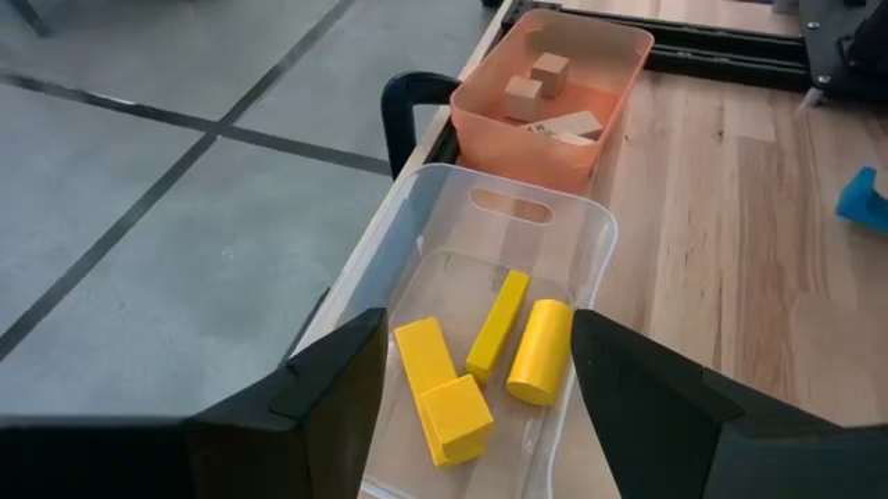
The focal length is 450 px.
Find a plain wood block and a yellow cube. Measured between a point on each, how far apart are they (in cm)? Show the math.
Plain wood block: at (522, 89), depth ~ 43.7 cm
Yellow cube: at (458, 413), depth ~ 24.4 cm
Difference in the image plane ~ 25.6 cm
Depth difference = 43.7 - 24.4 = 19.3 cm
Total distance = sqrt(difference in the image plane**2 + depth difference**2) = sqrt(25.6**2 + 19.3**2) = 32.1 cm
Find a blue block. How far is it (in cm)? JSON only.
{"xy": [862, 207], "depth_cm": 34.3}
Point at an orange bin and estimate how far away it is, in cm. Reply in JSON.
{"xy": [605, 47], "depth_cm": 44.8}
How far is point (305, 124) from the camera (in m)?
1.858
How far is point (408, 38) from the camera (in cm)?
224.7
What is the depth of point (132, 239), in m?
1.516
